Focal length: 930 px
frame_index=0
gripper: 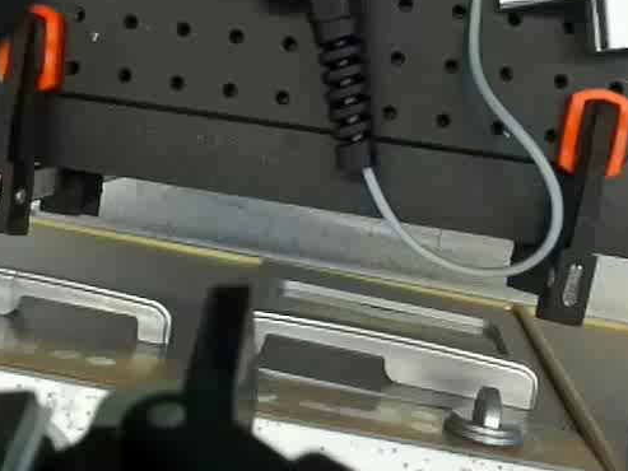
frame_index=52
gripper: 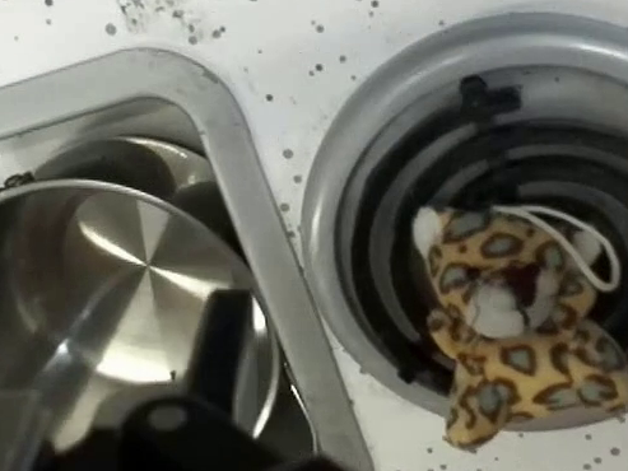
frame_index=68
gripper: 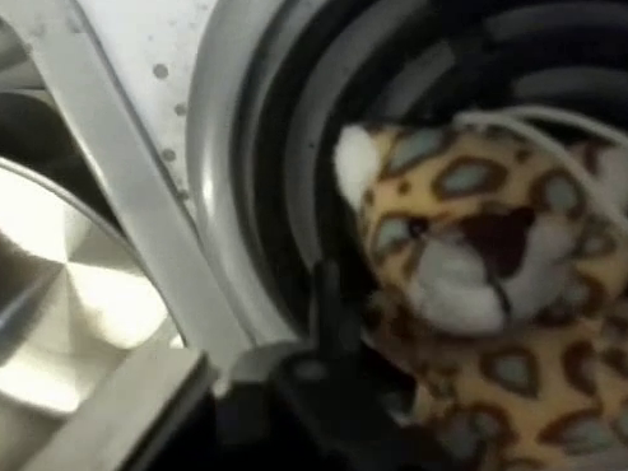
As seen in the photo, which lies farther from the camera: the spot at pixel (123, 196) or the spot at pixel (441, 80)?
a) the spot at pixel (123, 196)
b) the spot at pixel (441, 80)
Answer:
a
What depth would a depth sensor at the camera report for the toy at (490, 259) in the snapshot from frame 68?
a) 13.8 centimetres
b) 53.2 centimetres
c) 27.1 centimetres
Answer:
a
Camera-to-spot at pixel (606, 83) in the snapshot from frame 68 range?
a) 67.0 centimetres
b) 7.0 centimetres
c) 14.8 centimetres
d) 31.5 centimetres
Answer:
c
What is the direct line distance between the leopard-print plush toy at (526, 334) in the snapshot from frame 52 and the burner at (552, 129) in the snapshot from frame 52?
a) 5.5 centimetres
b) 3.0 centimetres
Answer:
a
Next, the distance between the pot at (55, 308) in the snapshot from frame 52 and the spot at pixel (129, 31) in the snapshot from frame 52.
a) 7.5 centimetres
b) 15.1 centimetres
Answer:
b
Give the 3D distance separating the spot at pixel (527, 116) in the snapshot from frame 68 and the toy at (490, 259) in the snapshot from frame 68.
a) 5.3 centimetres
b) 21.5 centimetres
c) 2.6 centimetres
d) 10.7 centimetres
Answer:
c
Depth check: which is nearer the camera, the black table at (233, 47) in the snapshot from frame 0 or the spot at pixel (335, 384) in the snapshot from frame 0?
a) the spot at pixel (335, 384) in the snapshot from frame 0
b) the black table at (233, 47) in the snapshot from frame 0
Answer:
b
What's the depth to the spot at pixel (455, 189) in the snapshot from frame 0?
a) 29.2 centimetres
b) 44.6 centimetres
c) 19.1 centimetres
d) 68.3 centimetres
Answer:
b
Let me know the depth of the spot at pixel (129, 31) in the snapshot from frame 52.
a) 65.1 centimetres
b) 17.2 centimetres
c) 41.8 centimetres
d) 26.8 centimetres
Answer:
d
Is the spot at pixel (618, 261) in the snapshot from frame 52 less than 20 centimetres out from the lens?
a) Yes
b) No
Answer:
b
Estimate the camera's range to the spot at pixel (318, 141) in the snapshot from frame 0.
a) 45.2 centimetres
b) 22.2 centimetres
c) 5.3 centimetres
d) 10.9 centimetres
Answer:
a
